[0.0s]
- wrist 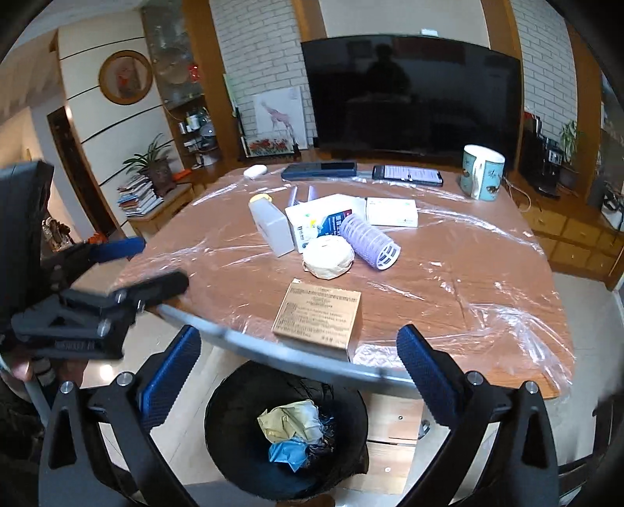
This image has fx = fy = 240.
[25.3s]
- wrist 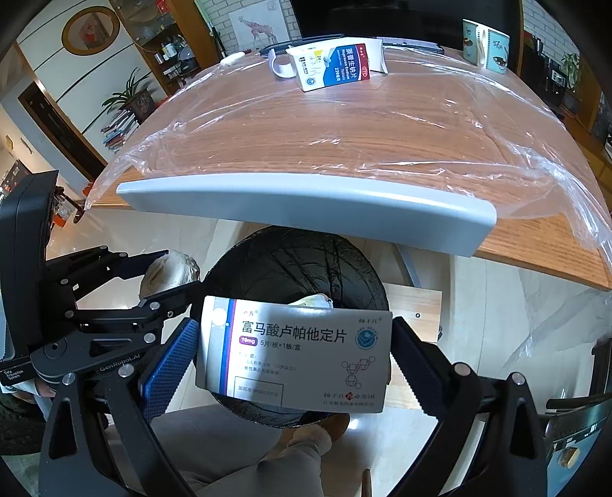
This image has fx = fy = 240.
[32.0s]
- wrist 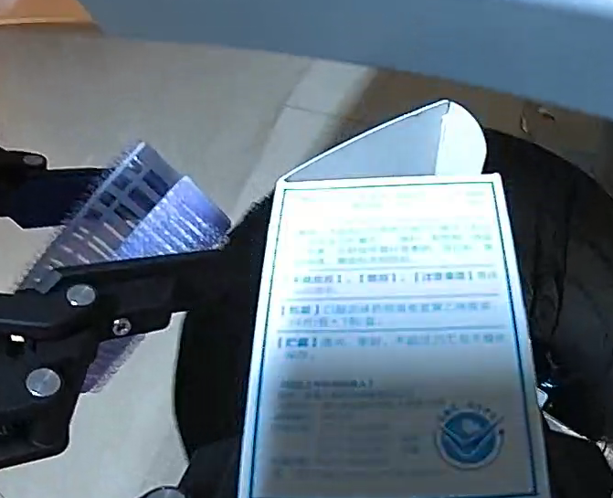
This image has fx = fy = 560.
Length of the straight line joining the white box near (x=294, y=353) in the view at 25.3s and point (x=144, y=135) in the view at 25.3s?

0.389 meters

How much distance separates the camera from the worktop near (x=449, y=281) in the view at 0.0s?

0.230 meters

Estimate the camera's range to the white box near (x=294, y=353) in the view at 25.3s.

0.099 meters

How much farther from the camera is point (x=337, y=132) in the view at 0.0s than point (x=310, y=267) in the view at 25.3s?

0.874 meters

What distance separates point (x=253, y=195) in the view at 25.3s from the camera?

0.124 meters

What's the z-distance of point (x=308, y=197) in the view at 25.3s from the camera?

0.112 meters

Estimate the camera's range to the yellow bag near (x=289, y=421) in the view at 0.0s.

0.362 meters

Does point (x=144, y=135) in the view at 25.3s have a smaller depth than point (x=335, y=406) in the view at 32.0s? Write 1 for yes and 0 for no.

0

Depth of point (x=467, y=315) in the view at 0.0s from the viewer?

0.194 meters

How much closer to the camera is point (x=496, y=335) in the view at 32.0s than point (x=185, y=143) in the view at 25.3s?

0.126 meters

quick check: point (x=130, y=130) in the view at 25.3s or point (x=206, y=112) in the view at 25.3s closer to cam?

point (x=206, y=112) in the view at 25.3s

